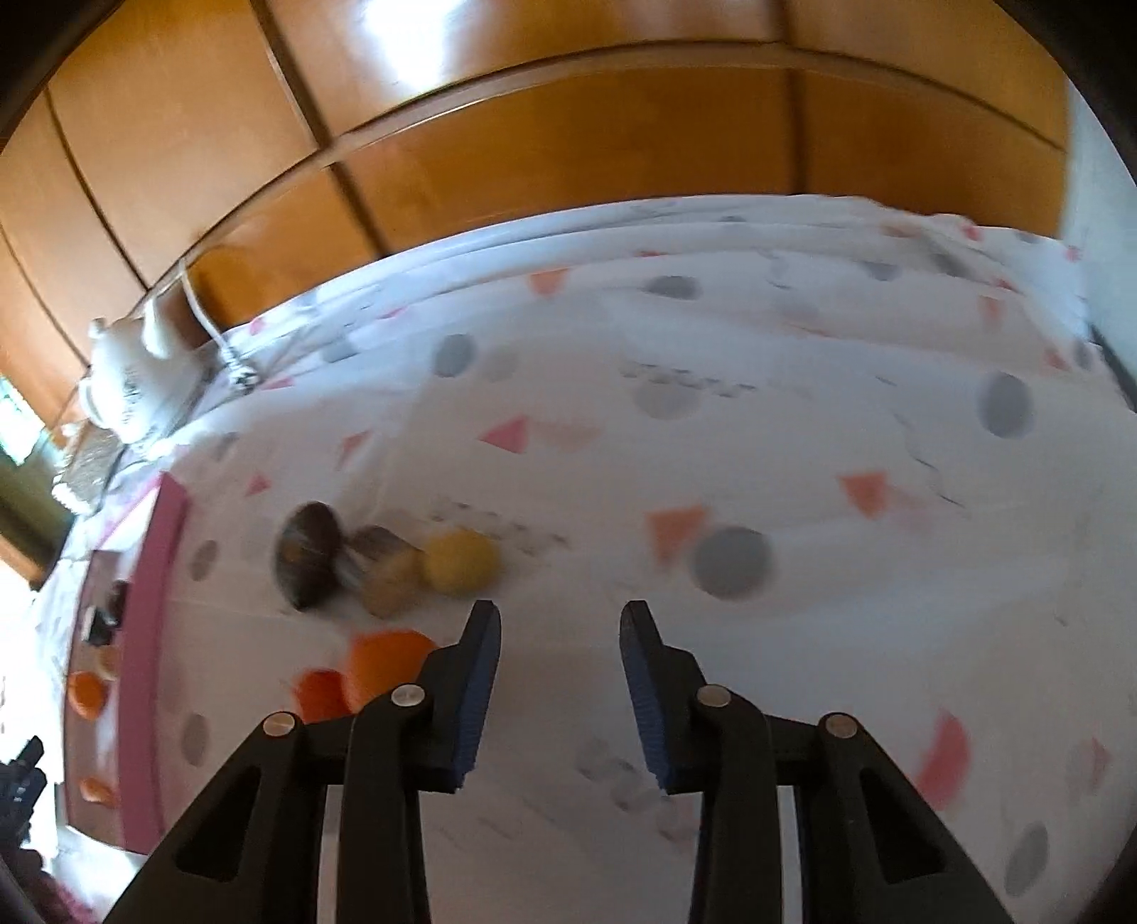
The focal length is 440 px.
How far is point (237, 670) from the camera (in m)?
0.167
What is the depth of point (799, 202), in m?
0.255
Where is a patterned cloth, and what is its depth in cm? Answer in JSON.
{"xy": [846, 434], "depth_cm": 16.4}
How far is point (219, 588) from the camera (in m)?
0.201
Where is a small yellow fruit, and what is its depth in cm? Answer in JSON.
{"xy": [460, 559], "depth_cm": 15.8}
